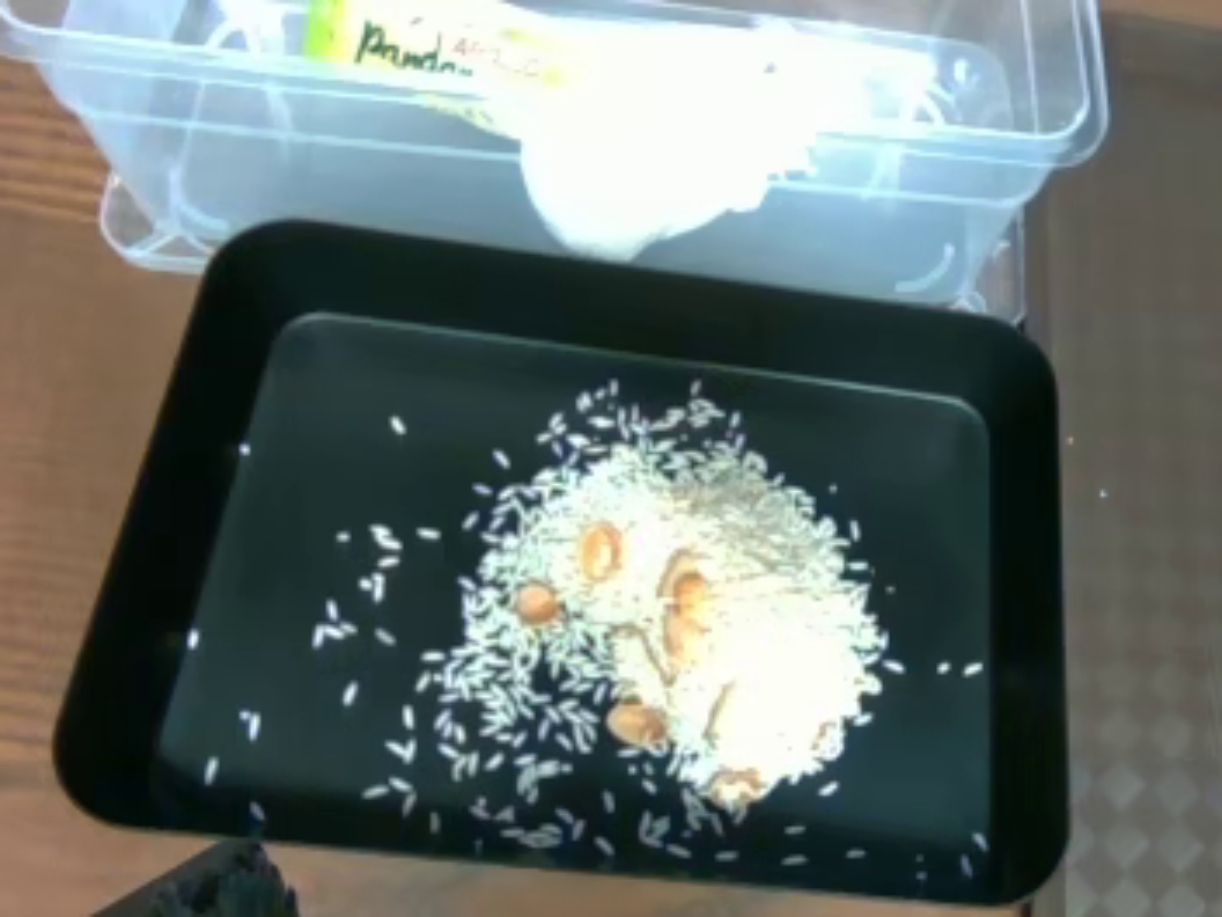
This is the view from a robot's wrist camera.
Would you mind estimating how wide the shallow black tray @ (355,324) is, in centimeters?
18.7 centimeters
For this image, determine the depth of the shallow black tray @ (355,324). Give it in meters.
0.383 meters
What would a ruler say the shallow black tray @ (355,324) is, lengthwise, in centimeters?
27.6 centimeters
